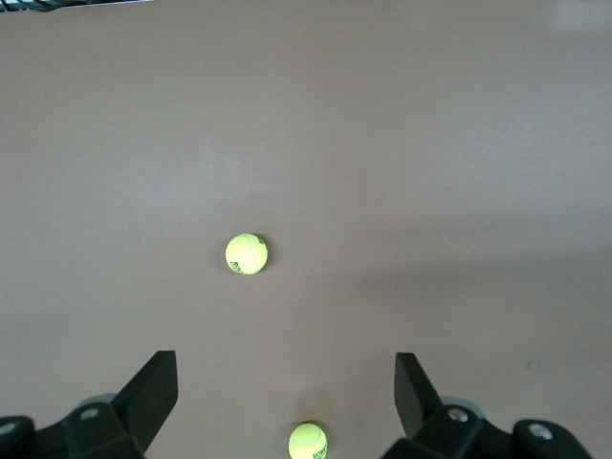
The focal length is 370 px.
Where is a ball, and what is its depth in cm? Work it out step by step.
Pixel: (247, 251)
Endpoints: (226, 253), (267, 253)
Span in the image = 267 - 226 = 41 px
Real span ~ 6.7 cm
Distance = focal length * real span / span in the image = 370 * 6.7 / 41 = 60.5 cm
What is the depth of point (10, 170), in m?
0.638
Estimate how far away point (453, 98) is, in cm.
62.6
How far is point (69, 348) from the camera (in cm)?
66.6
